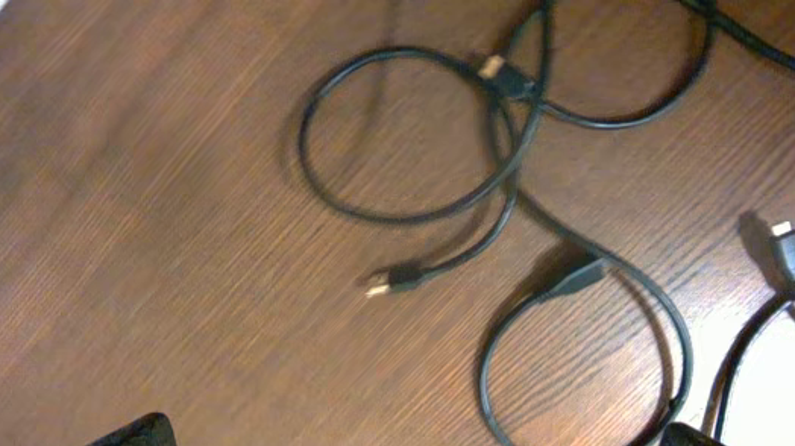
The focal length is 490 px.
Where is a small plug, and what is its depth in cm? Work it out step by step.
Location: (399, 279)
Endpoints: (368, 283), (423, 273)
Size in pixels = sqrt((423 - 368)^2 + (283 - 273)^2) = 56 px
Actual size: about 3.5 cm
Depth = focal length * actual size / size in pixels = 490 * 3.5 / 56 = 30.6 cm
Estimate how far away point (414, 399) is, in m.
0.311
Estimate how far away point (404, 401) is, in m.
0.311
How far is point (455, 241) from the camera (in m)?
0.300
